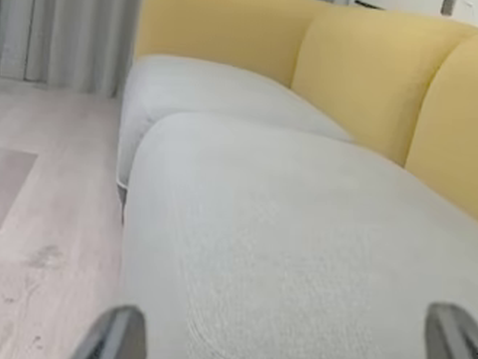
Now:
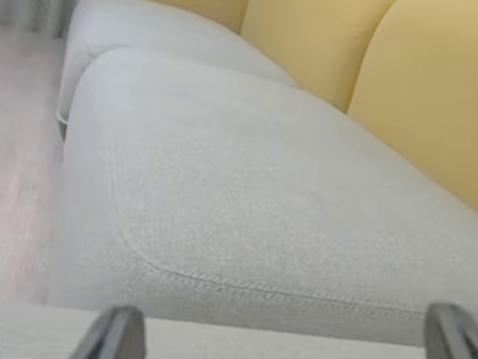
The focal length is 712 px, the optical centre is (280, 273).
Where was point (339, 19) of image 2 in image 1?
[393, 72]
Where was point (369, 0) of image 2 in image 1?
[423, 52]
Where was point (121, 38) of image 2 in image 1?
[177, 102]
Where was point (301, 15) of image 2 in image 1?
[353, 68]
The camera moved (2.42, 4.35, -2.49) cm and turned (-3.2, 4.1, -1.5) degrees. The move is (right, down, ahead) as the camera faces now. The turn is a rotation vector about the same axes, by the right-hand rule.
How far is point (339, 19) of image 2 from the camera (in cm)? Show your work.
In image 1: (393, 72)
Lens distortion: small
Corrected for the turn = (393, 72) rotated by (3.2, -4.1, 1.5) degrees = (349, 33)
Disparity in y = 33 − 19 = 14 px
Pixels from centre = 33 − 273 = -240 px
Depth = (focal length × move down − pixels from centre × move ahead) / disparity = (712 × 4.35 − (-240) × (-2.49)) / 14 = (3097.2 − 597.6) / 14 = 2499.6 / 14 = 178.5 cm
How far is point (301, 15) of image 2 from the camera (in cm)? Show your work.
In image 1: (353, 68)
Lens distortion: small
Corrected for the turn = (353, 68) rotated by (3.2, -4.1, 1.5) degrees = (309, 27)
Disparity in y = 27 − 15 = 12 px
Pixels from centre = 27 − 273 = -246 px
Depth = (focal length × move down − pixels from centre × move ahead) / disparity = (712 × 4.35 − (-246) × (-2.49)) / 12 = (3097.2 − 612.54) / 12 = 2484.66 / 12 = 207.1 cm
